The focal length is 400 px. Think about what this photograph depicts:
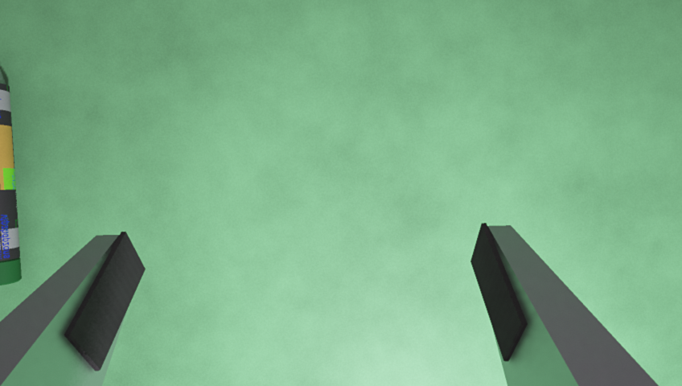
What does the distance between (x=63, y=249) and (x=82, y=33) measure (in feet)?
0.40

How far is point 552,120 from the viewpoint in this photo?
0.24m

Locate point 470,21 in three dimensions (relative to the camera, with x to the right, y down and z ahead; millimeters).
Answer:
(77, -102, 240)

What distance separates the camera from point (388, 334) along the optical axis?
0.24 m

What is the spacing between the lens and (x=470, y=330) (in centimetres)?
24.6

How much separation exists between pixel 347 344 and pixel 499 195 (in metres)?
0.13

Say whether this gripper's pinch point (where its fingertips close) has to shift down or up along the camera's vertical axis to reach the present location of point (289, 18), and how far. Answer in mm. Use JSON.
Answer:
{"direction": "up", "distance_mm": 115}

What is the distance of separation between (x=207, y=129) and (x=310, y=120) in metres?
0.06

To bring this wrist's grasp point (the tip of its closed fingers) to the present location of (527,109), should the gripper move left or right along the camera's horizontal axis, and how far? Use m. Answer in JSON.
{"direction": "right", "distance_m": 0.122}

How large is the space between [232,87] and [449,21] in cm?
13.4

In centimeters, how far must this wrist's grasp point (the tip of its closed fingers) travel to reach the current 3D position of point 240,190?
13.7

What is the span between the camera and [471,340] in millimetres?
246

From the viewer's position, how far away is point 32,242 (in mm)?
230

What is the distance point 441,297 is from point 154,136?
19.4cm

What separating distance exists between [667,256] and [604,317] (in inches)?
2.17

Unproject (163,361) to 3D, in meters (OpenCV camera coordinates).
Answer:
(-0.104, 0.098, 0.236)

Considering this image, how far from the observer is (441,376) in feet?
0.81

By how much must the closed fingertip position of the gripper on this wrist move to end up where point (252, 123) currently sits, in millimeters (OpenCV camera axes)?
(-42, -55, 126)

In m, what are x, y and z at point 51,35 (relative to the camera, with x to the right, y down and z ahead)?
(-0.163, -0.088, 0.227)

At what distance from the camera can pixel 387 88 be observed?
0.783 feet

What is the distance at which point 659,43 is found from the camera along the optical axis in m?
0.25

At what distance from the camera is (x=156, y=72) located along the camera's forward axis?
231mm
